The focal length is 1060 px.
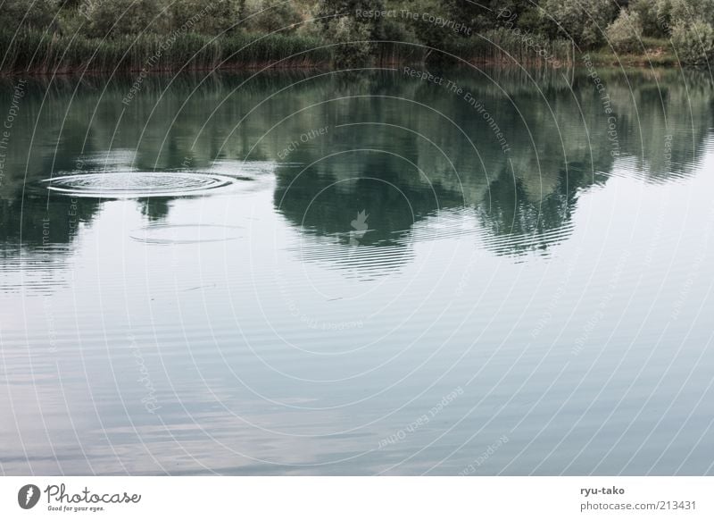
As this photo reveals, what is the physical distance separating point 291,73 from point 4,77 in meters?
14.7

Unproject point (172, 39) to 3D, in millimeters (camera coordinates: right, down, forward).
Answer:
(-8418, -10048, 48250)

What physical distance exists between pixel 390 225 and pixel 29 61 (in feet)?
102

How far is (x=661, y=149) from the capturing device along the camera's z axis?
26.9 meters

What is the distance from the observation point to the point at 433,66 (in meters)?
62.0

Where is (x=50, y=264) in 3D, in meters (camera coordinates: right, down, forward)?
(-4.15, 0.07, 14.30)

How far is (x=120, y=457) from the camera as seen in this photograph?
8258mm

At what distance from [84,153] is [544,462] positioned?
18.2m

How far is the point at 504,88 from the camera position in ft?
151

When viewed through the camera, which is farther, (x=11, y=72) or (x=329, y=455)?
(x=11, y=72)

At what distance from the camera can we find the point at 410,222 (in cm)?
1725

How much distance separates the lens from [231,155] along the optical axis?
79.3 feet

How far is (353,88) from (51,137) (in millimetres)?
19705

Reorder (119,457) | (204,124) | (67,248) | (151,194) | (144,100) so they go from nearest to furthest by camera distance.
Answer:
(119,457)
(67,248)
(151,194)
(204,124)
(144,100)

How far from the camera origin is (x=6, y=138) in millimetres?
26938

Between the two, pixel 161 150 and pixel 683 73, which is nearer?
pixel 161 150

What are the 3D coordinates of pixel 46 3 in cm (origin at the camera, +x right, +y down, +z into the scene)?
(-1363, -1128, 4644)

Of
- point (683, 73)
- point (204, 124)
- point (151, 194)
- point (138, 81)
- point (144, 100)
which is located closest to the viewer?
point (151, 194)

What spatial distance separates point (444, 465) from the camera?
27.1 feet

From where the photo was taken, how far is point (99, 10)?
48375mm

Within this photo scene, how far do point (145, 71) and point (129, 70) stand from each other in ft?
3.84

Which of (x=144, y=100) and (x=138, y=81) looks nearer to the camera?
(x=144, y=100)

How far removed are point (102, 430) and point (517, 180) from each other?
47.0 ft
